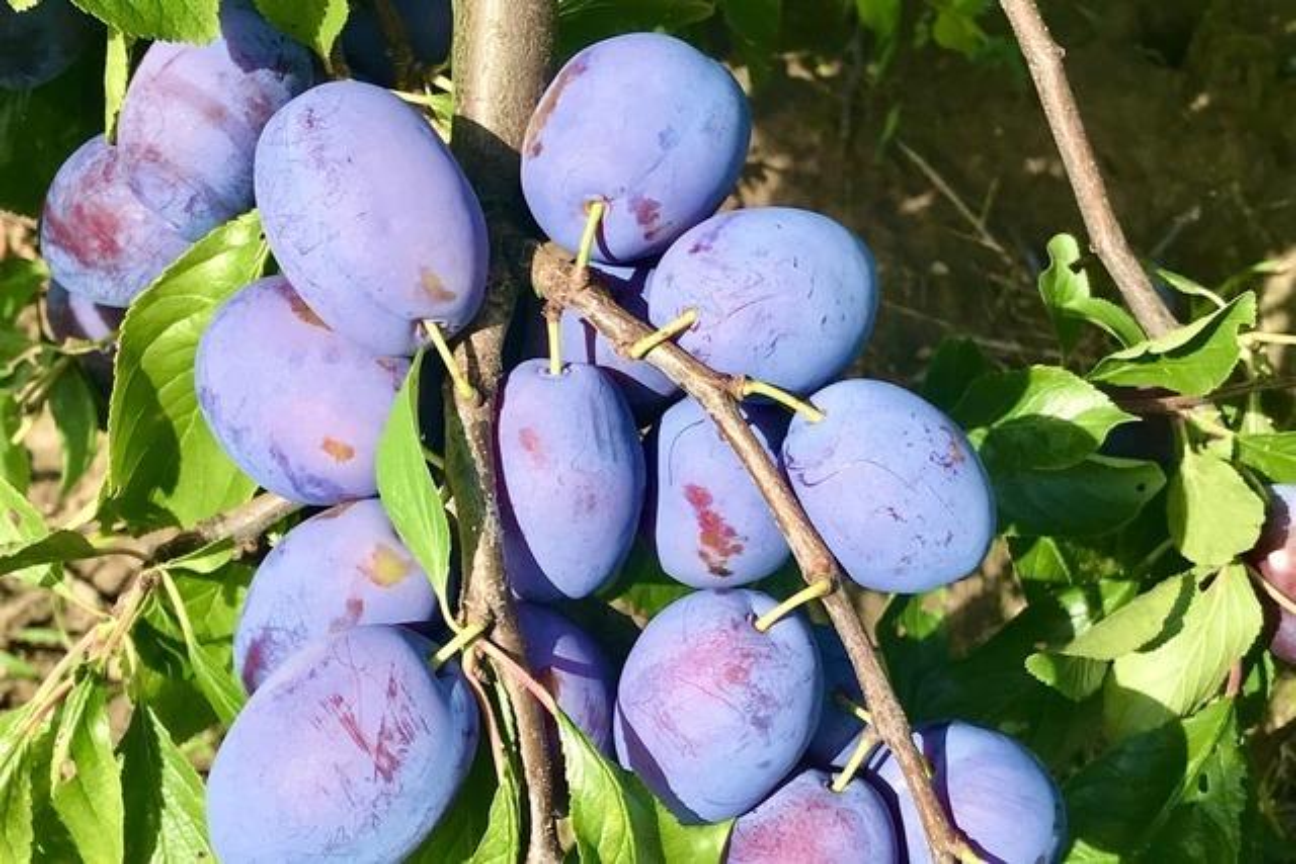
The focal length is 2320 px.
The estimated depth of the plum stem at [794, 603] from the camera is 41 centimeters.
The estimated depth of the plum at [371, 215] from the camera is 41 centimeters.
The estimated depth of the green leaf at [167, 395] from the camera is 48 centimeters.
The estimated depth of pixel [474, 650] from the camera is 41 centimeters.
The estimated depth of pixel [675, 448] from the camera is 43 centimeters.
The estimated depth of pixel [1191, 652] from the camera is 50 centimeters.
